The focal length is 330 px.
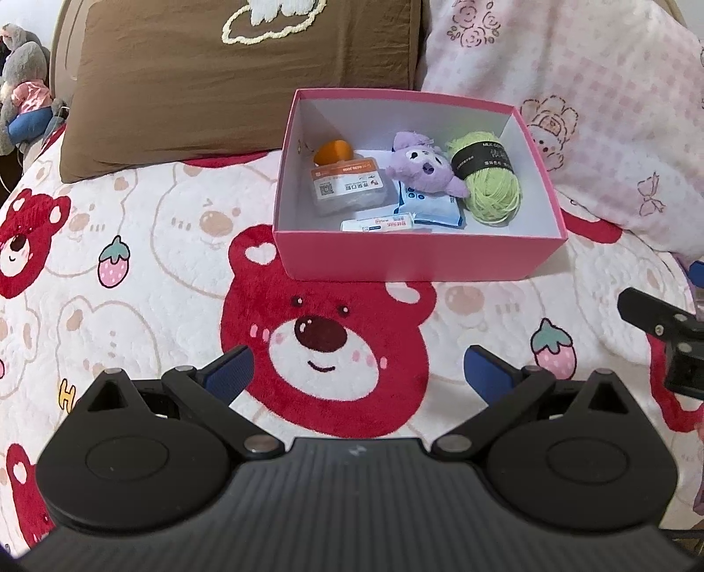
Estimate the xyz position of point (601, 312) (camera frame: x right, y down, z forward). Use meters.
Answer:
(0.331, 0.055, 0.349)

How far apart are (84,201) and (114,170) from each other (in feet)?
0.251

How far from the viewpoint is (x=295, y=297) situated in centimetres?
35.0

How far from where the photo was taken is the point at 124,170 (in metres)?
0.428

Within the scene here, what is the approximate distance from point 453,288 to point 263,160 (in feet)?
1.004

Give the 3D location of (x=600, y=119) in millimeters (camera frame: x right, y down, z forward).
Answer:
(347, -215, 331)

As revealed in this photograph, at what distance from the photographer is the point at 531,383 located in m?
0.081

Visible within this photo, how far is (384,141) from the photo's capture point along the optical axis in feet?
1.406

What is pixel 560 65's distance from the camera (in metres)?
0.305

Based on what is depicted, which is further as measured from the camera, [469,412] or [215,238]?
[215,238]

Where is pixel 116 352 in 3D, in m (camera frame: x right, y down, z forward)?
(-0.285, 0.097, 0.306)

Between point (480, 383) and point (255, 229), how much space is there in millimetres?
332

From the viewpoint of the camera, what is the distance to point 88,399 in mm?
64

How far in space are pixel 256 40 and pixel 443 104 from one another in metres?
0.255

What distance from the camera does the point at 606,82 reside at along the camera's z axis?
287 mm

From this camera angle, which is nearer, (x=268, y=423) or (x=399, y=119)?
(x=268, y=423)

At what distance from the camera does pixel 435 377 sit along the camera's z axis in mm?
321

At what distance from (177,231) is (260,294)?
15.7 centimetres

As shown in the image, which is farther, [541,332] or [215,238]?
[215,238]

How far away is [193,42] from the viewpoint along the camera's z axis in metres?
0.339

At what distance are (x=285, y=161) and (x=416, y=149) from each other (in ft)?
0.520
